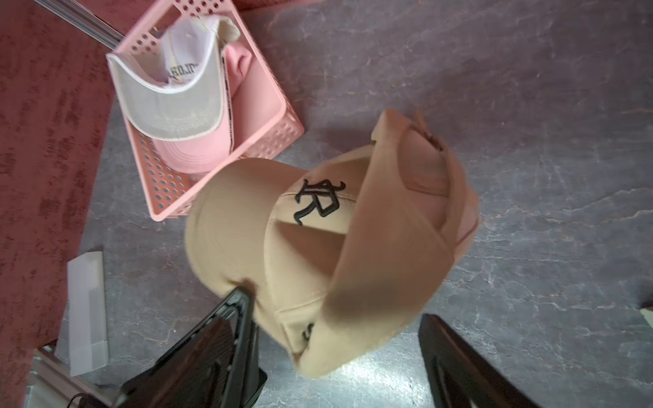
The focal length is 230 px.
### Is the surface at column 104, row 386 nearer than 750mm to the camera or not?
Yep.

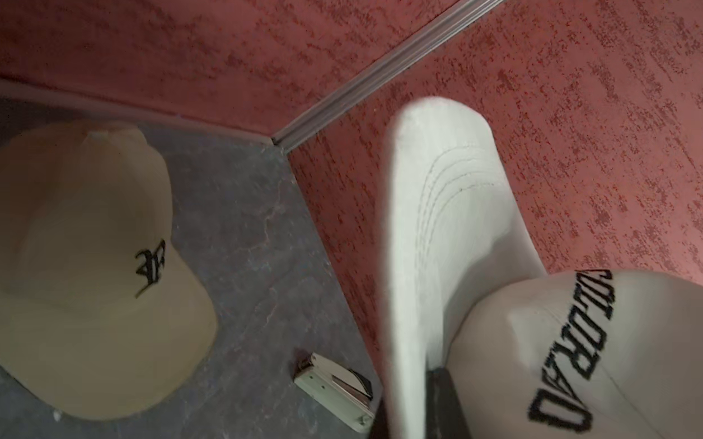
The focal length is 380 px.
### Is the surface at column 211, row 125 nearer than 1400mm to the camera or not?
Yep.

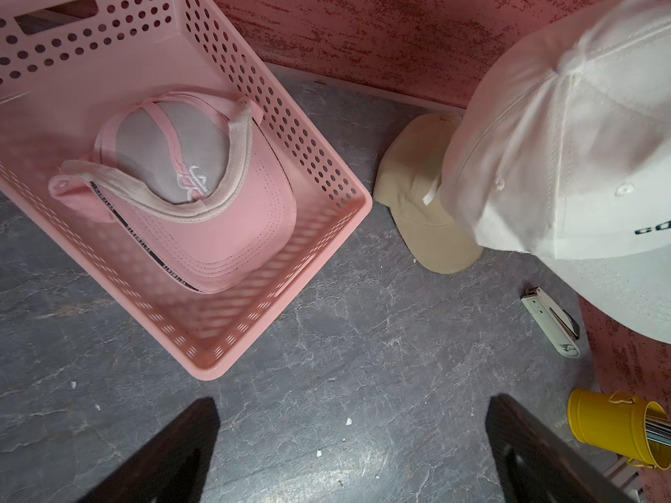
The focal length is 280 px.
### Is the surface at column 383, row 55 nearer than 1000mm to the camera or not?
Yep.

